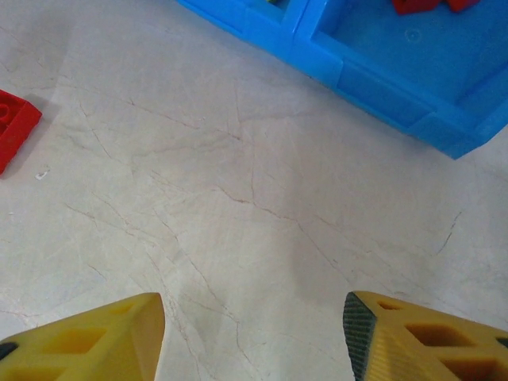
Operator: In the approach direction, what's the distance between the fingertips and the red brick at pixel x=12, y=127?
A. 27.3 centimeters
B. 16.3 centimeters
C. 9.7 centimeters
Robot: B. 16.3 centimeters
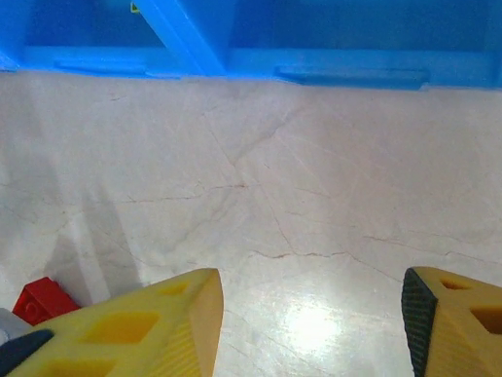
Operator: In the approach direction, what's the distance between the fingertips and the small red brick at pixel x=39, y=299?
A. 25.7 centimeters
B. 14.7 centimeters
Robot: B. 14.7 centimeters
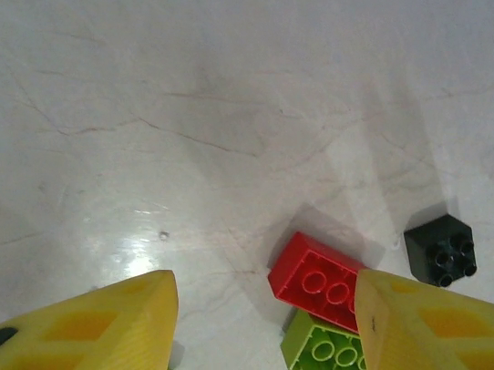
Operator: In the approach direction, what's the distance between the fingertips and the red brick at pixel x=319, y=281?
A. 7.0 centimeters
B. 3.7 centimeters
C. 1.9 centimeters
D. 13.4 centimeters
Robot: A. 7.0 centimeters
